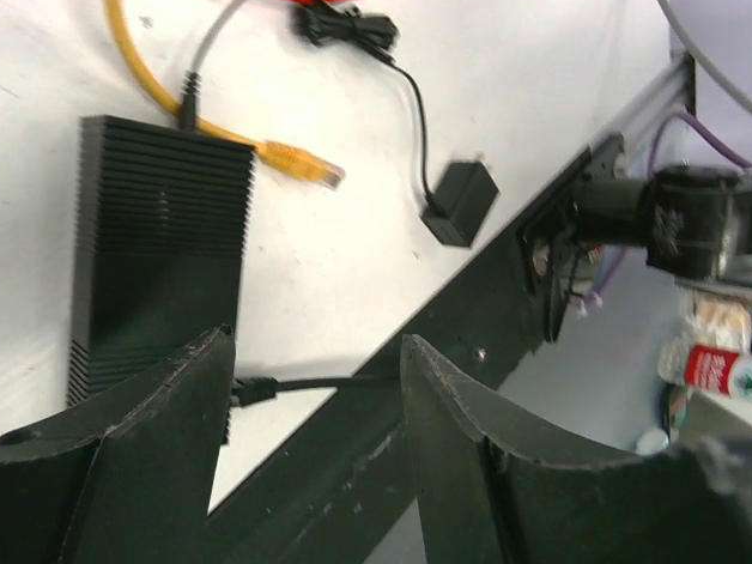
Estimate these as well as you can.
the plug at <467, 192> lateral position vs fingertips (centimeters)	right by 9.1
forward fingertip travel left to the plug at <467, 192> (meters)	0.178
